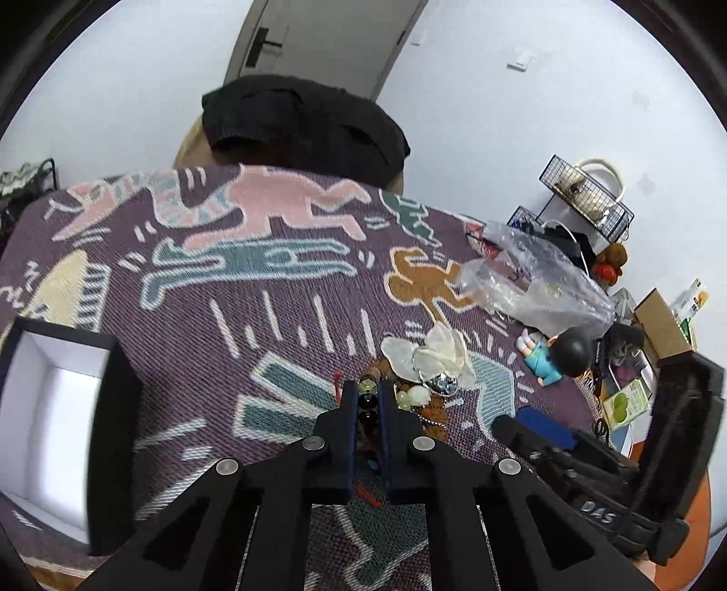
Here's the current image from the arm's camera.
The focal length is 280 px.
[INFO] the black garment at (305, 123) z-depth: 469 millimeters.
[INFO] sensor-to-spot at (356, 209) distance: 398 millimeters.
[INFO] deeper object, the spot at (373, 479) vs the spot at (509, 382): The spot at (509, 382).
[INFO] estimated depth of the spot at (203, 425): 149 millimeters.
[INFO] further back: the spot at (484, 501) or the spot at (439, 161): The spot at (439, 161).
